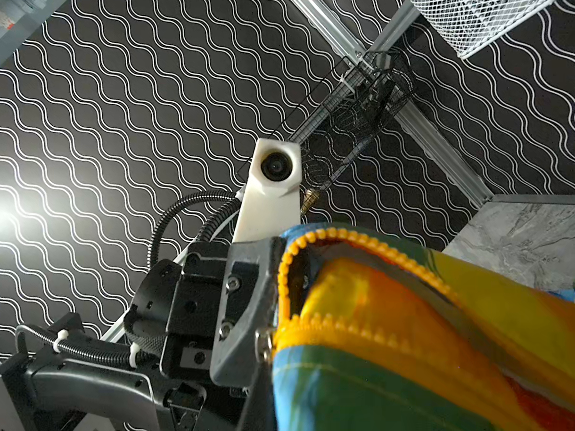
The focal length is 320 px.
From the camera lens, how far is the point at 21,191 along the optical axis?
65.9cm

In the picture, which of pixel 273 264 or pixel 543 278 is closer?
pixel 273 264

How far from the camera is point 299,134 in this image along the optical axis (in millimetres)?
698

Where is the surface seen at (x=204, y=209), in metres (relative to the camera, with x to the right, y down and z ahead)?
(-0.186, -0.014, 0.702)

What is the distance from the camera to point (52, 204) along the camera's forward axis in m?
0.667

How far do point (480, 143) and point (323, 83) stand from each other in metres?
0.348

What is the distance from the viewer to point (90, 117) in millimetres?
663

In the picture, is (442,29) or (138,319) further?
(442,29)

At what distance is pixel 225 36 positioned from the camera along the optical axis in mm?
684

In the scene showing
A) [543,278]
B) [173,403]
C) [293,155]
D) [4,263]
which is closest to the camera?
[293,155]

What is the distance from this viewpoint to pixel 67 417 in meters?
0.349

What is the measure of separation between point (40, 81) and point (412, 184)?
33.54 inches

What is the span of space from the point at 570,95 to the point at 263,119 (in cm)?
52.1

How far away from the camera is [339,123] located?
2.364ft

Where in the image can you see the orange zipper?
[336, 237]

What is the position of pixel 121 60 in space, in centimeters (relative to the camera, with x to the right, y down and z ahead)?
(-36.0, -31.7, 66.2)

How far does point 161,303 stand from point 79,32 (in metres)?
0.695

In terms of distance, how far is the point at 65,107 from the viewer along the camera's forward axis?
65.6 centimetres
